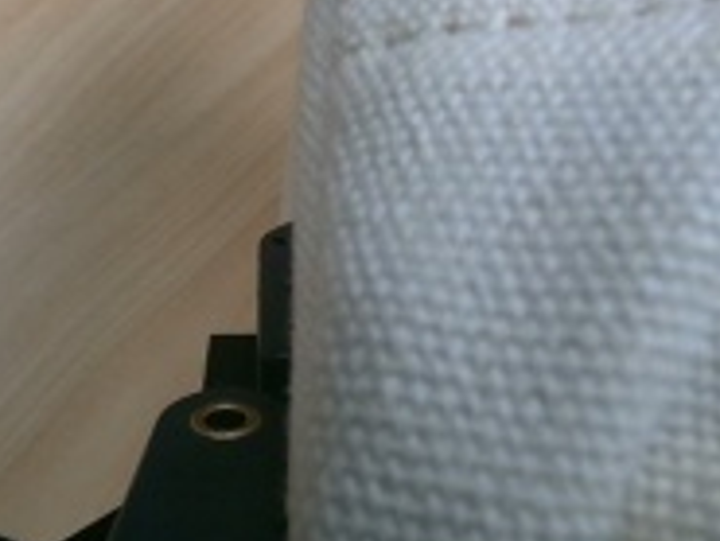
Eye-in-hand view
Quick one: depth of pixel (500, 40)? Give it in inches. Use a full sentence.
Measured from the camera, pixel (500, 40) is 2.6 in away.

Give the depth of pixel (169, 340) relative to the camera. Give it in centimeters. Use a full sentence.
Along the camera's viewing axis, pixel (169, 340) is 20.9 cm out.

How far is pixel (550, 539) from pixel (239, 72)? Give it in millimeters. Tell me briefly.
Straight-line distance, pixel (550, 539) to pixel (239, 72): 238 mm.

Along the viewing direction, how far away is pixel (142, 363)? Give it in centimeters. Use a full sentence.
The z-distance from the camera to pixel (142, 363) is 20.2 cm.

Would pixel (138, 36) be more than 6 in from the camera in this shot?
yes

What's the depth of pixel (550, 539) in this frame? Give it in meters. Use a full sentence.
Pixel (550, 539) has a depth from the camera of 0.056 m.

